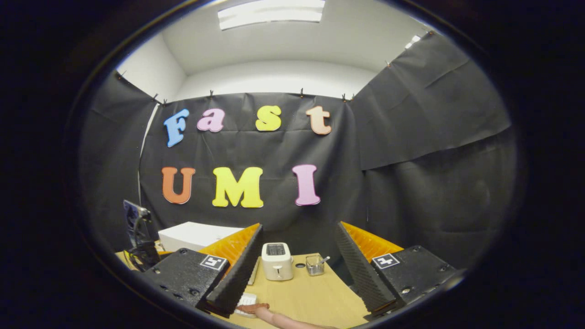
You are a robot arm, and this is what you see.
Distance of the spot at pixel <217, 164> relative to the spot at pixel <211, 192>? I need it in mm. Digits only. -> 226
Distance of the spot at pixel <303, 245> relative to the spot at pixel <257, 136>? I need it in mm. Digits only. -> 962
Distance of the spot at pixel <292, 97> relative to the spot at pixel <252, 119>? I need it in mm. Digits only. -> 420
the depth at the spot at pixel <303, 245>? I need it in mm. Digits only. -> 906
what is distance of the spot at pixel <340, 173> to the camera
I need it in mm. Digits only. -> 1037
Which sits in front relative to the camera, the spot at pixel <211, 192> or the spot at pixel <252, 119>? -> spot at pixel <211, 192>
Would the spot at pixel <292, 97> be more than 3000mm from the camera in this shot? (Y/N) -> N
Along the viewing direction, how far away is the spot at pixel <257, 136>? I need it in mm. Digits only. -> 1046
